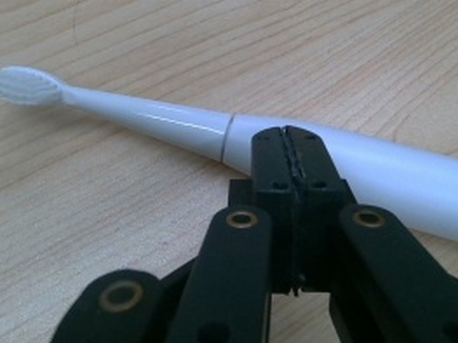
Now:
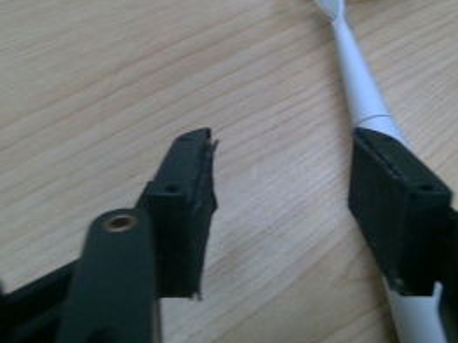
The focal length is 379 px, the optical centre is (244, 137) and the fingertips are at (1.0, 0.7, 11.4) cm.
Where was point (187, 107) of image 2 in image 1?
[168, 16]
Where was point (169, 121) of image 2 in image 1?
[149, 29]
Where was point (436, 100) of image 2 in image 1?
[430, 22]
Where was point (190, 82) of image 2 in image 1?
out of view
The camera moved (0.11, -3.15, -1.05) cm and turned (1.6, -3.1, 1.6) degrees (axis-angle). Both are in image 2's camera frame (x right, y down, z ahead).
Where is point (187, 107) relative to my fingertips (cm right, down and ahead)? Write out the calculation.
In image 1: (168, 16)
Lens distortion: small
Without the rotation = (168, 16) rotated by (-1.6, 3.1, -1.6) degrees = (187, 30)
Parallax in y = 30 - 107 = -77 px
Pixels from centre = 30 - 137 = -107 px
Depth = (focal length * move down - pixels from centre * move ahead) / parallax = (379 * (-3.15) - (-107) * (-1.05)) / (-77) = (-1193.85 - 112.35) / (-77) = -1306.2 / (-77) = 17.0 cm
Right of the camera = (x - centre x) * depth / focal length = (187 - 244) * 17.0 / 379 = -2.6 cm
Down from the camera = (y - centre y) * depth / focal length = (107 - 137) * 17.0 / 379 = -1.3 cm
Offset = (right, down, depth) - fingertips = (-2.6, -1.3, 17.0) - (1.0, 0.7, 11.4) = (-3.6, -2.0, 5.6) cm
Between the fingers? no
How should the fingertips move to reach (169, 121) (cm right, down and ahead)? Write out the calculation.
In image 1: (149, 29)
Lens distortion: small
Without the rotation = (149, 29) rotated by (-1.6, 3.1, -1.6) degrees = (168, 44)
Parallax in y = 44 - 121 = -77 px
Pixels from centre = 44 - 137 = -93 px
Depth = (focal length * move down - pixels from centre * move ahead) / parallax = (379 * (-3.15) - (-93) * (-1.05)) / (-77) = (-1193.85 - 97.65) / (-77) = -1291.5 / (-77) = 16.8 cm
Right of the camera = (x - centre x) * depth / focal length = (169 - 244) * 16.8 / 379 = -3.3 cm
Down from the camera = (y - centre y) * depth / focal length = (121 - 137) * 16.8 / 379 = -0.7 cm
Offset = (right, down, depth) - fingertips = (-3.3, -0.7, 16.8) - (1.0, 0.7, 11.4) = (-4.3, -1.4, 5.4) cm
Between the fingers? no
